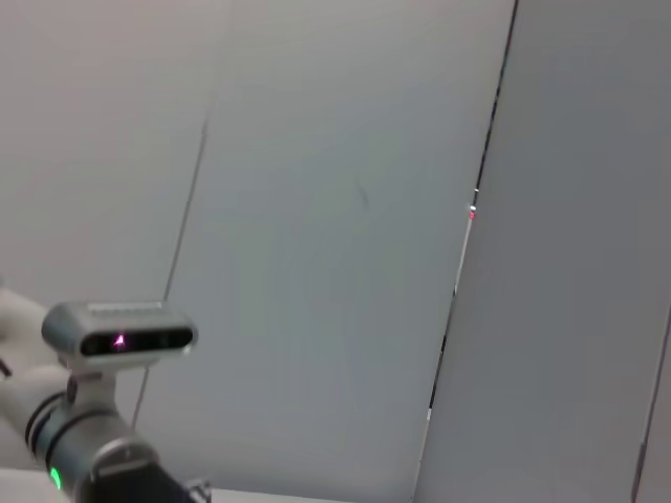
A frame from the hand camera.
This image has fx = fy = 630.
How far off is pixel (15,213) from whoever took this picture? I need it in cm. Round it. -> Roughly 77 centimeters from the viewpoint.
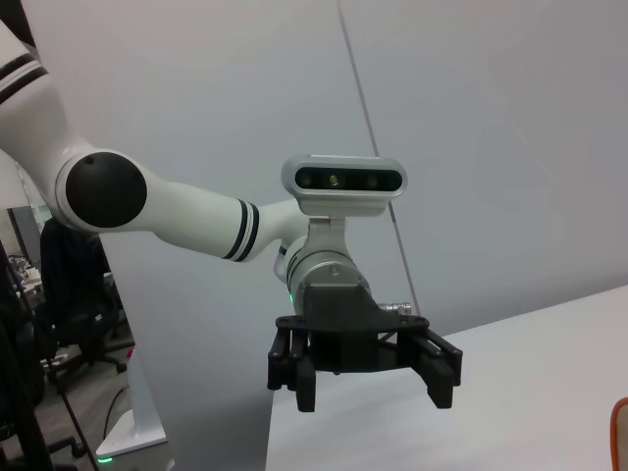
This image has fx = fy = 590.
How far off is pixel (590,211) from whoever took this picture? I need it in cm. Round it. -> Roughly 87 centimeters from the viewpoint.
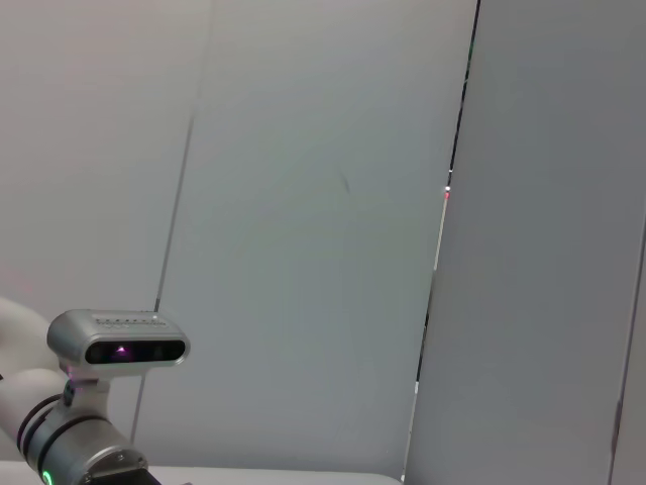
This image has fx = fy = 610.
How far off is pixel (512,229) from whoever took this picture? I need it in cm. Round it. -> Roughly 85 centimeters from the viewpoint.
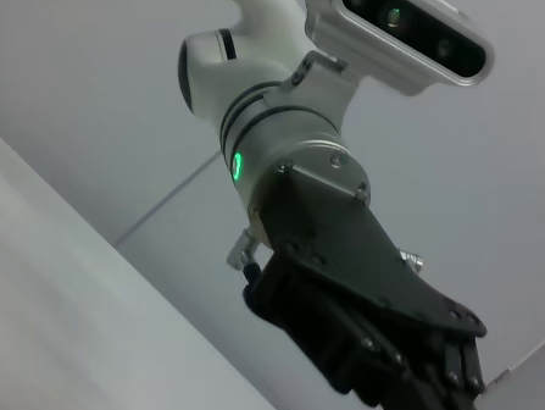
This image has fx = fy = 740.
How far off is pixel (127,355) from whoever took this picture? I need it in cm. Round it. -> Roughly 60 centimeters from the viewpoint.
